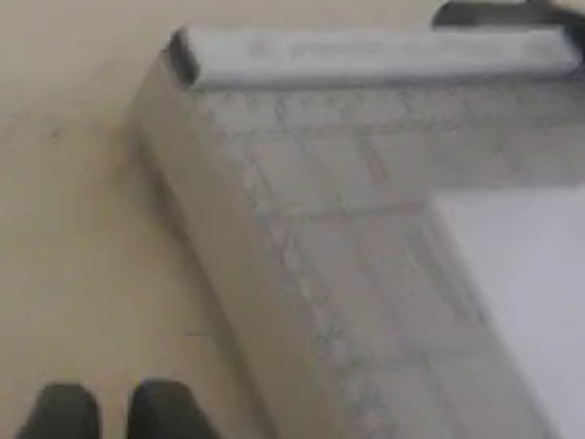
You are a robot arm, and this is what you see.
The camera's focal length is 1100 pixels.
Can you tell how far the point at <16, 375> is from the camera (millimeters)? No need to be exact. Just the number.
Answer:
286
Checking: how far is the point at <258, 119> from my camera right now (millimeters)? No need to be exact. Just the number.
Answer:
330
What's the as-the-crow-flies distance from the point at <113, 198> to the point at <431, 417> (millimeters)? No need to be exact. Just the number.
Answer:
116
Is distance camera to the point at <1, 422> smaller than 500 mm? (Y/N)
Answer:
Y
